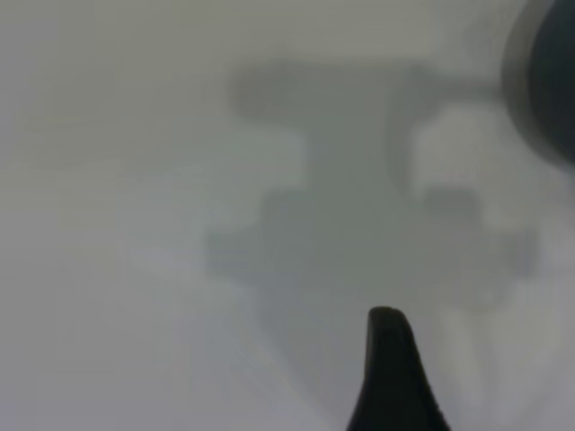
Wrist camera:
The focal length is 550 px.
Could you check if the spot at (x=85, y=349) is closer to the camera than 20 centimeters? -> No
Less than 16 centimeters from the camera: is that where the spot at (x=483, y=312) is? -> No
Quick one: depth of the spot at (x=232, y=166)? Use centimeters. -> About 27.3 centimeters.
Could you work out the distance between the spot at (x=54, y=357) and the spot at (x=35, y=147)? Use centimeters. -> About 11.3 centimeters apart.
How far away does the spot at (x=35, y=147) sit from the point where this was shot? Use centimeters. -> Roughly 28.1 centimeters.
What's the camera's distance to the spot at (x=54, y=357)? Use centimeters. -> Maybe 30.0 centimeters.
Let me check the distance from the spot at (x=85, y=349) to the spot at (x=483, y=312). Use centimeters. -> Roughly 20.8 centimeters.
